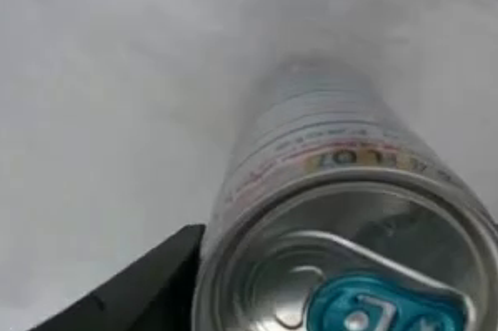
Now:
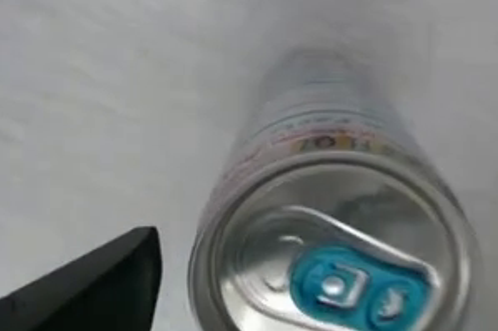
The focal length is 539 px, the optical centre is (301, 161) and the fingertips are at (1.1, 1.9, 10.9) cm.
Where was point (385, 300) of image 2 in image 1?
out of view
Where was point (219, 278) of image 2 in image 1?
[224, 317]
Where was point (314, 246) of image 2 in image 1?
[335, 276]
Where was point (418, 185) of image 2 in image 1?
[454, 204]
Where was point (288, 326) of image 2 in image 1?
out of view
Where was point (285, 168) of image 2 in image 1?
[301, 188]
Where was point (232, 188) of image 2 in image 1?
[238, 212]
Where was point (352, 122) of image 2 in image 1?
[369, 133]
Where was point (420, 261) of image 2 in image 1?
[453, 290]
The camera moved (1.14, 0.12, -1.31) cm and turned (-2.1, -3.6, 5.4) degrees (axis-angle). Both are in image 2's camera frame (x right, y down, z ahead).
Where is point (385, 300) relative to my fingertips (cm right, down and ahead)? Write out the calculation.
Same point in image 1: out of view, so can't triangulate
Depth ≈ 9.4 cm
Right of the camera = (x - centre x) × depth / focal length = (385 - 301) × 9.4 / 539 = 1.5 cm
Down from the camera = (y - centre y) × depth / focal length = (300 - 161) × 9.4 / 539 = 2.4 cm
Offset = (right, down, depth) - fingertips = (1.5, 2.4, 9.4) - (1.1, 1.9, 10.9) = (0.4, 0.5, -1.5) cm
Would closing now pinch that exact spot? yes
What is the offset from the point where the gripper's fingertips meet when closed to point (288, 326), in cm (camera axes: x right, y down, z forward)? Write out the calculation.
Same point in image 1: out of view, so can't triangulate
Depth ≈ 9.7 cm
Right of the camera = (x - centre x) × depth / focal length = (288 - 301) × 9.7 / 539 = -0.2 cm
Down from the camera = (y - centre y) × depth / focal length = (326 - 161) × 9.7 / 539 = 3.0 cm
Offset = (right, down, depth) - fingertips = (-0.2, 3.0, 9.7) - (1.1, 1.9, 10.9) = (-1.3, 1.1, -1.2) cm
Would closing now pinch that exact spot? yes
